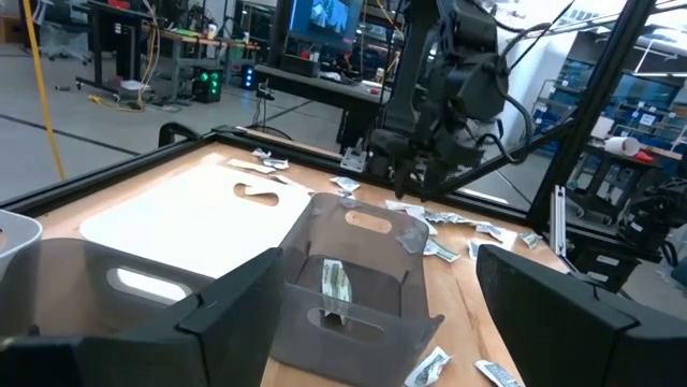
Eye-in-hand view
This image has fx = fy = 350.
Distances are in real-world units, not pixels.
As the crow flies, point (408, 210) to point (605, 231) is 422 millimeters.
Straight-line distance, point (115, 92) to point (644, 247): 4109 millimeters.
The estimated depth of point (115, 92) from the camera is 3396 millimeters.
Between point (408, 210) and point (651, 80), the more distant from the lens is point (651, 80).
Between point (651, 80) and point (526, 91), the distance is 1478 millimeters.
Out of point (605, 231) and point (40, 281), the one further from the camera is point (605, 231).
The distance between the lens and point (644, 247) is 676 millimeters.
